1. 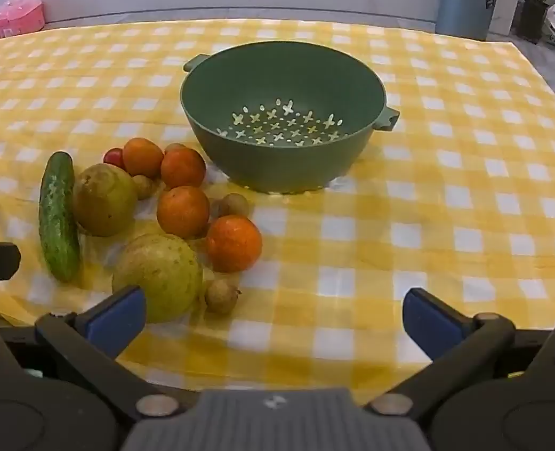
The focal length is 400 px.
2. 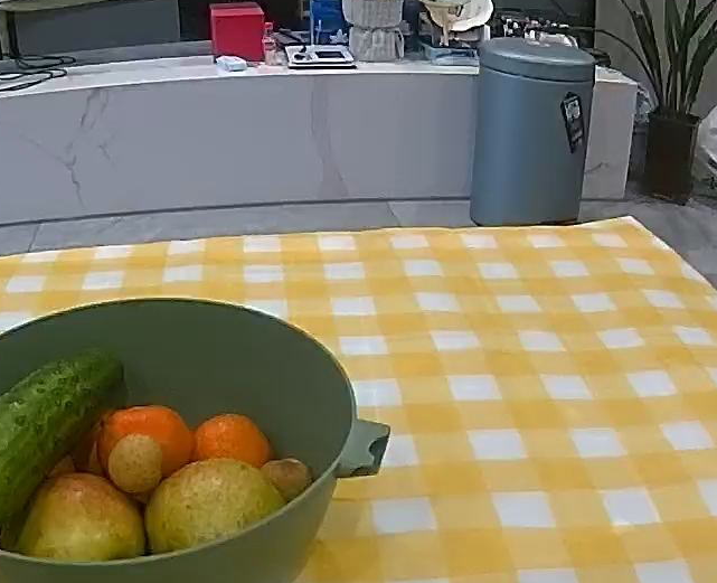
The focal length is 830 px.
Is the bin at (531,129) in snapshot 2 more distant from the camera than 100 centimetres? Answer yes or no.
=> yes
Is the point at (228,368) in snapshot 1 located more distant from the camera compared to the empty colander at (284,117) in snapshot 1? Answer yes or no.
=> no
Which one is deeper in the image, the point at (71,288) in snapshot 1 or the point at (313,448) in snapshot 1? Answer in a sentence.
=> I'd go with the point at (71,288) in snapshot 1.
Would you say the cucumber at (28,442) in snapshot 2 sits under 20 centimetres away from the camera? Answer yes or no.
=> no
